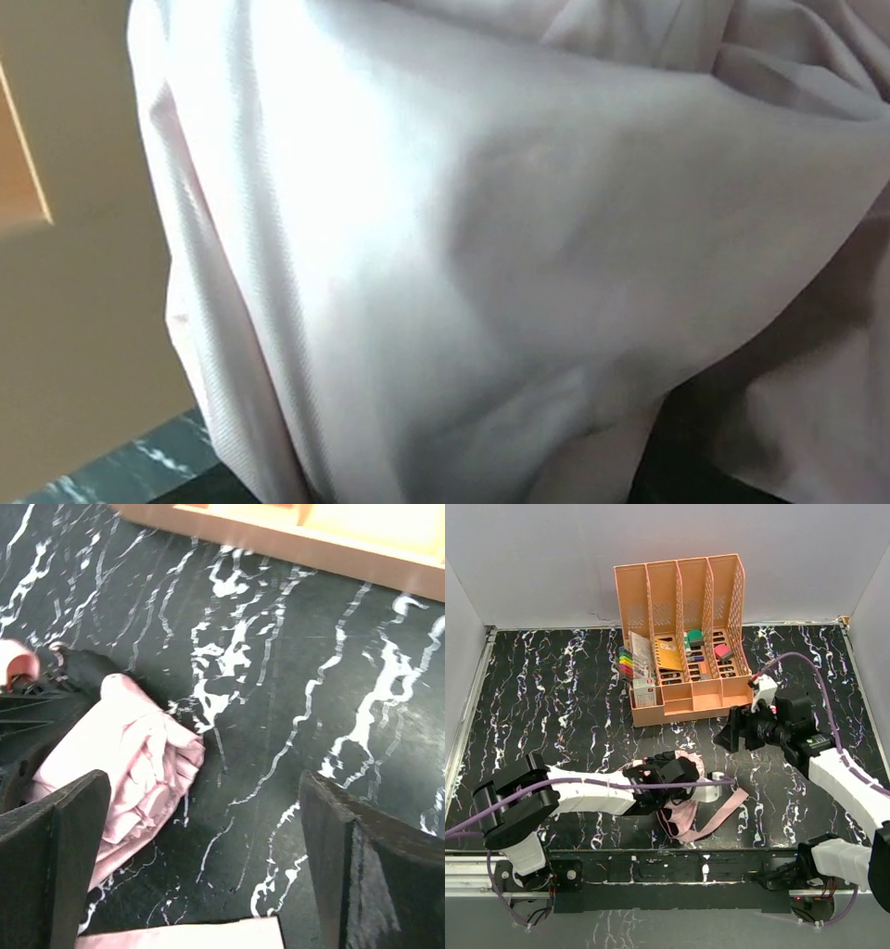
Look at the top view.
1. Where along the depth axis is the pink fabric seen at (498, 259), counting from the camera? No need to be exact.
Estimated at 7 centimeters.
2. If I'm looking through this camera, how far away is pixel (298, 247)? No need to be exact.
It's about 8 centimeters away.
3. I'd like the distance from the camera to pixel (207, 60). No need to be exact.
Depth: 8 centimeters.
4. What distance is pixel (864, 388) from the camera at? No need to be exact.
Its depth is about 10 centimeters.
